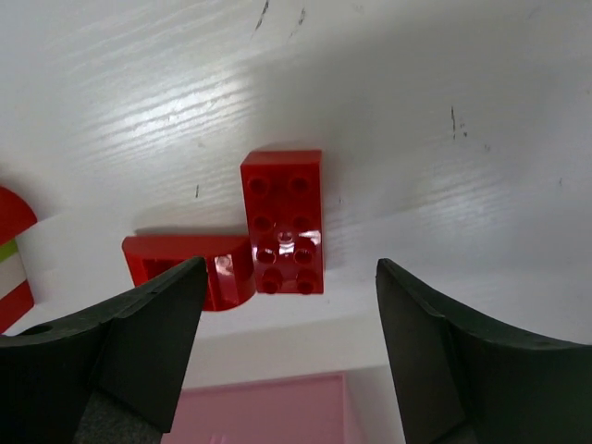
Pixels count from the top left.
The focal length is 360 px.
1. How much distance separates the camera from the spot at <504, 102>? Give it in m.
about 0.140 m
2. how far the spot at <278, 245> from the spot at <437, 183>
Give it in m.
about 0.074 m
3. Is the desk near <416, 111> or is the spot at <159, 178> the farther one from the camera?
the spot at <159, 178>
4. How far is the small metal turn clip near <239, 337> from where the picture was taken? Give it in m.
not in frame
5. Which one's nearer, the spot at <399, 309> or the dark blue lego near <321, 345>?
dark blue lego not found
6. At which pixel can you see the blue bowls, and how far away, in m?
blue bowls not visible
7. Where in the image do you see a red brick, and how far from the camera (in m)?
<284, 222>, 0.150 m
